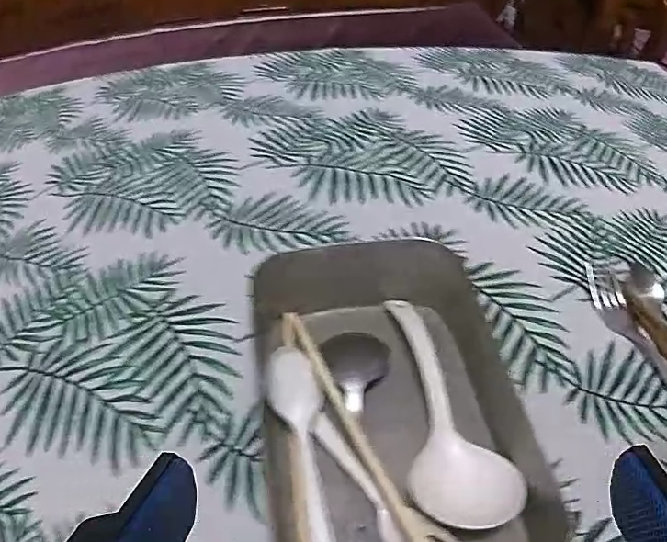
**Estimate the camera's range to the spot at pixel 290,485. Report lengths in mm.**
Depth: 274 mm.

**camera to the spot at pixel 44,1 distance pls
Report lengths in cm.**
Its depth is about 119.0 cm.

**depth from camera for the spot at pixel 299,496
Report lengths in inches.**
It's about 10.3 in away.

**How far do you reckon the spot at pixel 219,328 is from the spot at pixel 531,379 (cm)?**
It's about 20.0 cm.

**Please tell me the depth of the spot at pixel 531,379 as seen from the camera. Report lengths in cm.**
It's roughly 32.3 cm from the lens.

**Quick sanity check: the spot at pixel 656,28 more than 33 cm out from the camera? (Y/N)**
Y.

